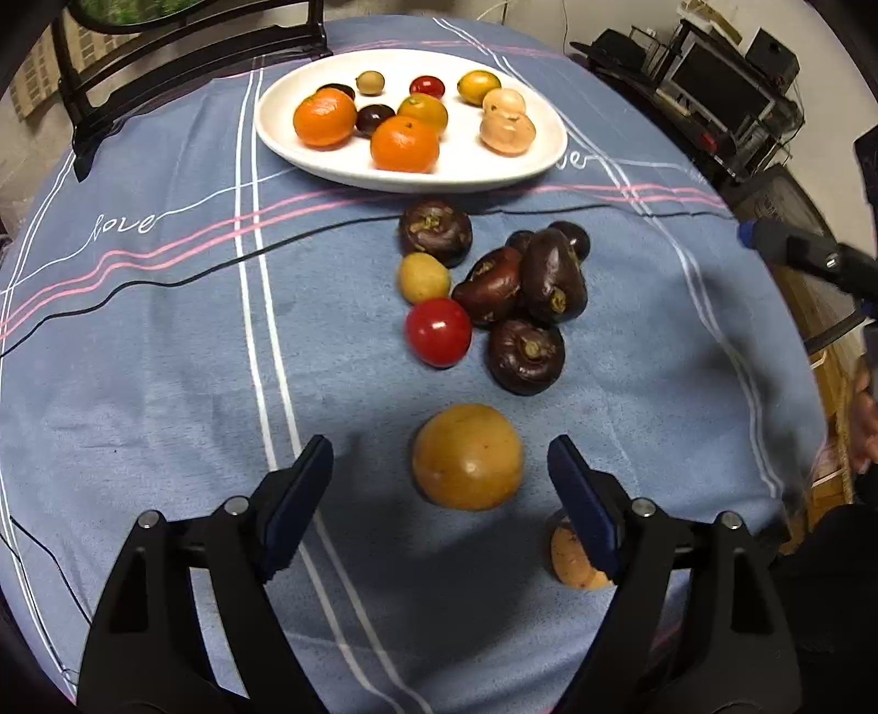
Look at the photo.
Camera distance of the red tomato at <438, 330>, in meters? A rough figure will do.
0.15
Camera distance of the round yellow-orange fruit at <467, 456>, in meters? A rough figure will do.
0.12
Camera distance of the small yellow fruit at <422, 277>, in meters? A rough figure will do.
0.16
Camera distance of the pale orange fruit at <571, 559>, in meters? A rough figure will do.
0.11
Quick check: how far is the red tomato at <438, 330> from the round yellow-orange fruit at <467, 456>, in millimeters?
57
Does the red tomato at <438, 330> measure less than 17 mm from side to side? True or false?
False
